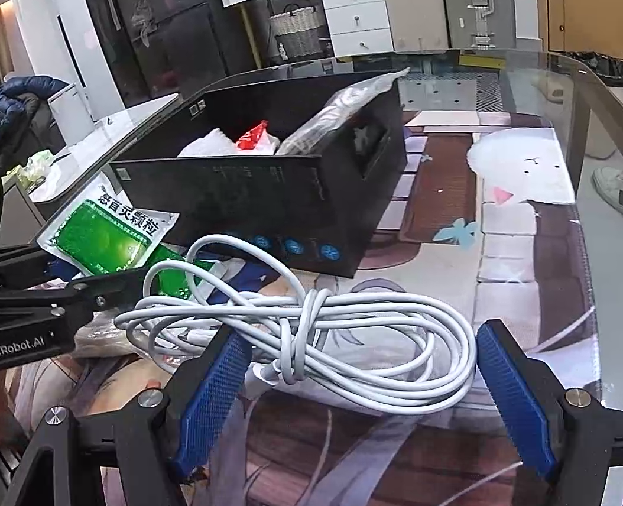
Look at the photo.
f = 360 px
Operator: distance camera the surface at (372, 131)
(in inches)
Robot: Seen from the camera, the surface at (372, 131) lies at a depth of 7.3 inches.
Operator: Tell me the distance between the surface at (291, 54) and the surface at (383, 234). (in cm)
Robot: Taking depth into account, the surface at (291, 54) and the surface at (383, 234) are 216.1 centimeters apart.
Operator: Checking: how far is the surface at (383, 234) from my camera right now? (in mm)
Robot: The surface at (383, 234) is at a depth of 213 millimeters.
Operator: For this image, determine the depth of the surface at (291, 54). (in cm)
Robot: The camera sees the surface at (291, 54) at a depth of 200.0 centimeters.
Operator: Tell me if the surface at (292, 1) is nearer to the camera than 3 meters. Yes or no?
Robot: Yes
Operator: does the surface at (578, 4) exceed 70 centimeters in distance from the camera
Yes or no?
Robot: Yes
